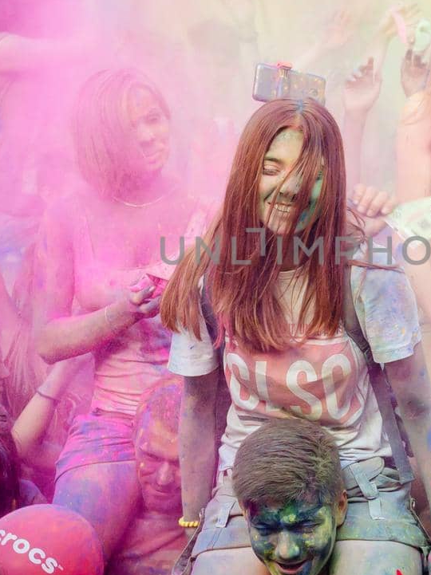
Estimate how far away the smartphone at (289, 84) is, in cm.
454.7
